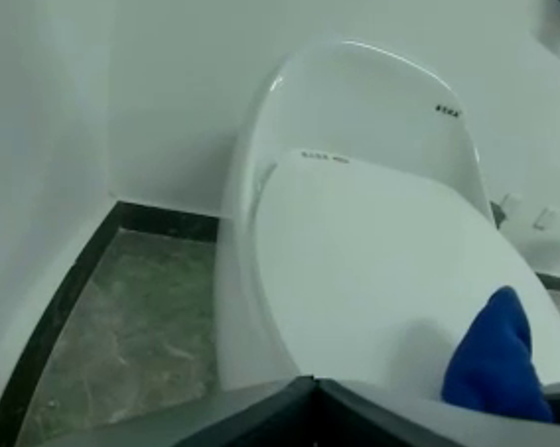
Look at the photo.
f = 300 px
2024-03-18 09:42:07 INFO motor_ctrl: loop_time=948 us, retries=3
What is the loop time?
948 us
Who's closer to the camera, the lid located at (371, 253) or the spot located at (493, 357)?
The spot located at (493, 357).
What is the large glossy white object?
A toilet
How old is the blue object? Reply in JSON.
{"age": null, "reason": "can't tell from the photo"}
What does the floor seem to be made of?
The floor seems to be made of stone or tile.
